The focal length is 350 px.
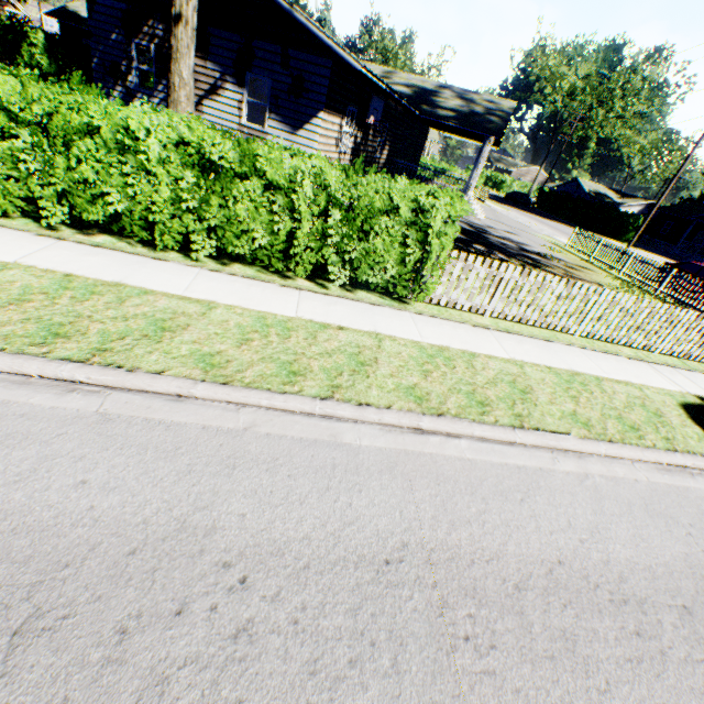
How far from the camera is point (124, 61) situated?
13609mm

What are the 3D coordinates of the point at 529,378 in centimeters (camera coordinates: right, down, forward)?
(304, 46, 603)

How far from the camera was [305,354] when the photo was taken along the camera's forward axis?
4.90 meters

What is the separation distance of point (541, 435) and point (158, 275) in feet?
20.5

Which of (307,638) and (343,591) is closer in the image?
(307,638)

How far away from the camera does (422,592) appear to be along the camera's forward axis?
9.08 feet

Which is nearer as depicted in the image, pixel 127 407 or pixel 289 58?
pixel 127 407

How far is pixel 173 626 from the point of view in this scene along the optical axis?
7.24 feet

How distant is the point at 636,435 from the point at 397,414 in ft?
13.0

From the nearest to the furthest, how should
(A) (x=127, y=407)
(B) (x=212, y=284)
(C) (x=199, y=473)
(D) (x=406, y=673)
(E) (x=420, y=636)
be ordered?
(D) (x=406, y=673)
(E) (x=420, y=636)
(C) (x=199, y=473)
(A) (x=127, y=407)
(B) (x=212, y=284)

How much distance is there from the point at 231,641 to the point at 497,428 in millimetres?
3687

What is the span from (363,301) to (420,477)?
4.02 metres

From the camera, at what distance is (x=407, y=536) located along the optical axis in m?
3.13

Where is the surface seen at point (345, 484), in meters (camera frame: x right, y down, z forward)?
(-0.06, 1.29, 3.43)

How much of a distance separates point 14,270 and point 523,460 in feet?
23.6

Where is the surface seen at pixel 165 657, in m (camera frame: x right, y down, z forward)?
(-1.10, 1.80, 2.08)

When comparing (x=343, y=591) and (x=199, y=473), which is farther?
(x=199, y=473)

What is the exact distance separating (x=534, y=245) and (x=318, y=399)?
20.6m

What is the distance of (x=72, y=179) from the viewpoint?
573cm

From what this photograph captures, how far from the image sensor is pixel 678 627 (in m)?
3.06

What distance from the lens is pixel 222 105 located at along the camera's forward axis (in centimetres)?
1305

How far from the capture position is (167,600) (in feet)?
7.58

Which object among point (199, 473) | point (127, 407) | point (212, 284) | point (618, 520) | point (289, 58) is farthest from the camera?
point (289, 58)
